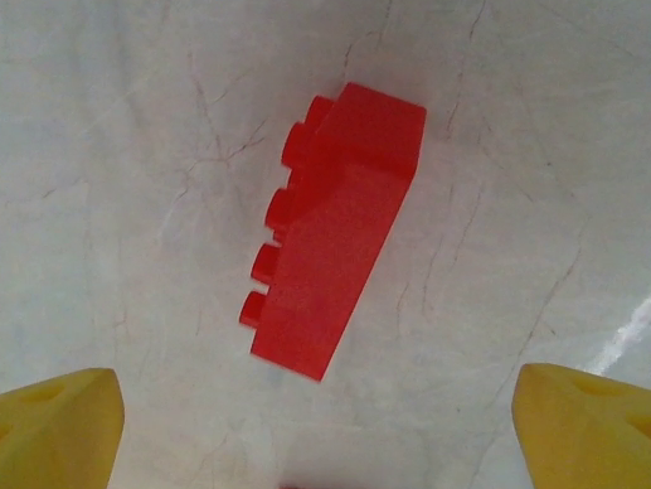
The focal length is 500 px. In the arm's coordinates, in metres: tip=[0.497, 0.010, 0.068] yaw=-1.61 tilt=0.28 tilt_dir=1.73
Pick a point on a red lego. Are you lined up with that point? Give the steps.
Red lego: pixel (351, 158)
Where the gripper would land: (339, 322)
Error right in the image ≈ 0.001 m
Error up in the image ≈ 0.040 m
Image right, in the arm's axes = (cos(yaw), sin(yaw)) = (cos(-1.61), sin(-1.61)) = (-0.039, -0.999)
Image up, in the arm's axes = (-sin(yaw), cos(yaw)) = (0.999, -0.039)
Move = error right * image right + error up * image up = 0.001 * (-0.039, -0.999) + 0.040 * (0.999, -0.039) = (0.040, -0.003) m
New position = tip + move = (0.497, 0.010) + (0.040, -0.003) = (0.537, 0.007) m
Distance to move = sqrt(0.040^2 + (-0.003)^2) = 0.040 m
Lined up (within 0.02 m)? 0.040 >= 0.02, so no
